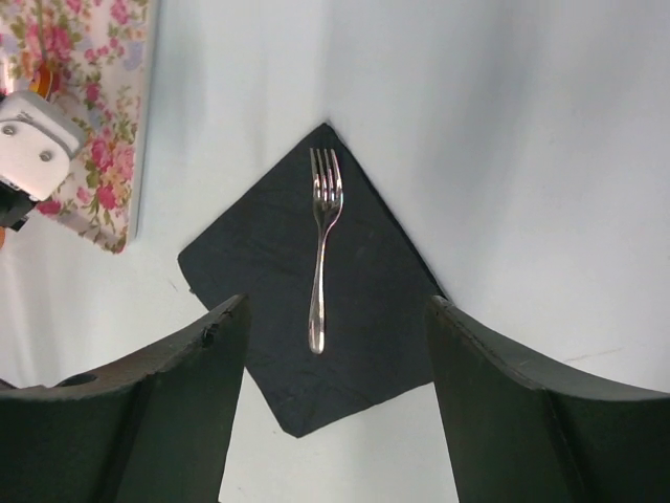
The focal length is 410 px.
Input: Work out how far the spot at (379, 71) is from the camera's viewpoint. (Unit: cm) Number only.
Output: 25.9
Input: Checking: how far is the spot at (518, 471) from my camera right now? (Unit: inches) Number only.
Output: 2.9
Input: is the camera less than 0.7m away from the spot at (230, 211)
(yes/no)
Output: yes
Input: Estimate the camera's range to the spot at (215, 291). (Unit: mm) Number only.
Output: 369
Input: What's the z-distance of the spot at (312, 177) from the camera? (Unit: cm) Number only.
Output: 29.7
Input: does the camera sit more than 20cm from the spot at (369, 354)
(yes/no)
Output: yes
